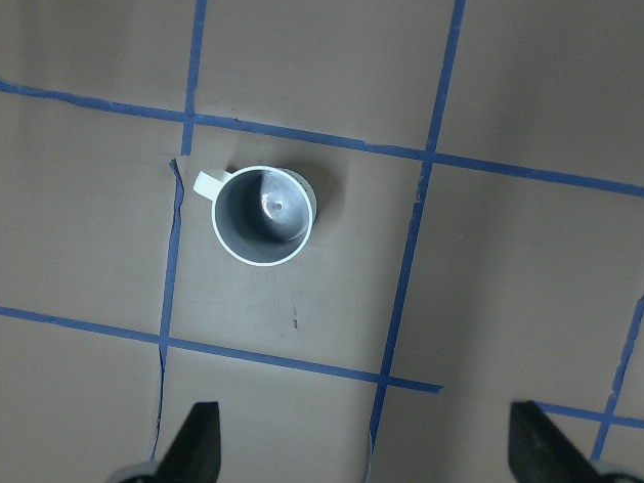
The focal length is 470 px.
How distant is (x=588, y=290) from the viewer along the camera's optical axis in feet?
1.57

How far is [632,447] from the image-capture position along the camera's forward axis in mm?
504

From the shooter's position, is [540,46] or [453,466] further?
[453,466]

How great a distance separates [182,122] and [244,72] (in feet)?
0.26

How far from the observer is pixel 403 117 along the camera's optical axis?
461mm

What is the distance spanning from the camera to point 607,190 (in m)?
0.46

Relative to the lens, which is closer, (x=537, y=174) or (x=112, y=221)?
(x=537, y=174)

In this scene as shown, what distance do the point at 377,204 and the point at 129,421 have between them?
0.37 metres

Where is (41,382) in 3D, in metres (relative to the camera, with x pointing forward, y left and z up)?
(0.530, 0.313, -0.157)

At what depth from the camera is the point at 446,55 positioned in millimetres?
449

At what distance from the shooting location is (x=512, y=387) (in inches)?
19.70

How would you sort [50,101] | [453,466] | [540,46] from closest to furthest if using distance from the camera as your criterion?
[540,46], [50,101], [453,466]

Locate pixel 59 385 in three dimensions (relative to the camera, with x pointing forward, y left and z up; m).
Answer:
(0.529, 0.292, -0.161)

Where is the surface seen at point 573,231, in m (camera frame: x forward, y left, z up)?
(0.470, -0.250, 0.010)

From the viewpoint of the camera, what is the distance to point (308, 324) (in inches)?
19.74

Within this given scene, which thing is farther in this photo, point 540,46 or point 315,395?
point 315,395

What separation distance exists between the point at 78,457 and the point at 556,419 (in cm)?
53.4

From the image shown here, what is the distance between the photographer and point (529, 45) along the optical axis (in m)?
0.44

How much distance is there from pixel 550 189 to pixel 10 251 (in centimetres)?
56.1

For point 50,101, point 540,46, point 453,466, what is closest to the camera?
point 540,46

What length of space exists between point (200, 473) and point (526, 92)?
1.462ft

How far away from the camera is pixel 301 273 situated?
493 mm

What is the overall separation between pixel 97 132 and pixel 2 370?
0.954 feet
